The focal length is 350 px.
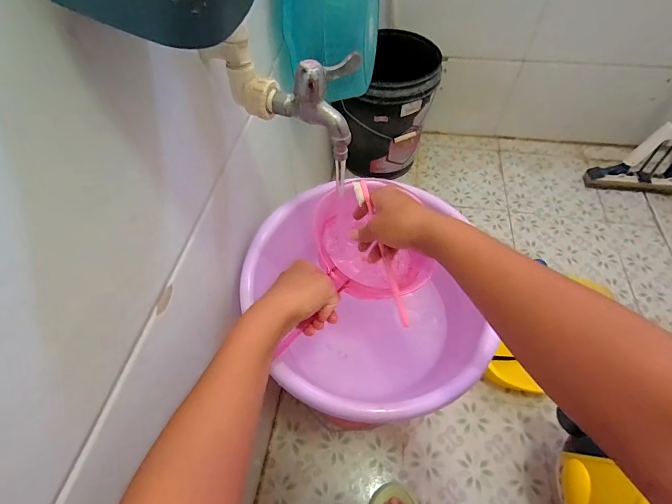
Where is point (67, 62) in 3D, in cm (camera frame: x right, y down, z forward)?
(-15.9, -11.2, 20.6)

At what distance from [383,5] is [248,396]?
47.32 inches

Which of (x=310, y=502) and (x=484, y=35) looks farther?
(x=484, y=35)

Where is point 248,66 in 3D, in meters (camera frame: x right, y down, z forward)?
(-0.088, -0.185, 0.348)

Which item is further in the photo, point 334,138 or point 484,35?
point 484,35

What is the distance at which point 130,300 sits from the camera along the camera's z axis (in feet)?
0.93

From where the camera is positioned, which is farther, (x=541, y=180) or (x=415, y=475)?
(x=541, y=180)

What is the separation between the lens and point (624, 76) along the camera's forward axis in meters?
1.25

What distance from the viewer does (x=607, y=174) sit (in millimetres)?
1220

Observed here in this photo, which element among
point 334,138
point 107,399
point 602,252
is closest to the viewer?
point 107,399

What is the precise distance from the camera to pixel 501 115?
1301mm

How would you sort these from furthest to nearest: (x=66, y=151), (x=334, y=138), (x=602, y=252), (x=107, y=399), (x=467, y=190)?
(x=467, y=190) > (x=602, y=252) > (x=334, y=138) > (x=107, y=399) > (x=66, y=151)

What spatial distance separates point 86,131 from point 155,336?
185 mm

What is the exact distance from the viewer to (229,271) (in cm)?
45.8

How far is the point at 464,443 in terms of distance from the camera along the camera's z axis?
77.6 centimetres

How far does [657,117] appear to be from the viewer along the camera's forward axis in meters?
1.23

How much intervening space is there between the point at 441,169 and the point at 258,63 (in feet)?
2.94

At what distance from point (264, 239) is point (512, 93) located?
46.38 inches

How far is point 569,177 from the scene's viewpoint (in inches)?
49.88

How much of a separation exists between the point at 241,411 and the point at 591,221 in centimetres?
126.2

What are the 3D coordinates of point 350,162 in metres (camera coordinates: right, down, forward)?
(0.049, -0.313, 1.211)

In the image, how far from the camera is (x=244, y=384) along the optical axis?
0.902 ft

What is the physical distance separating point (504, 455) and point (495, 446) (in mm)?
23
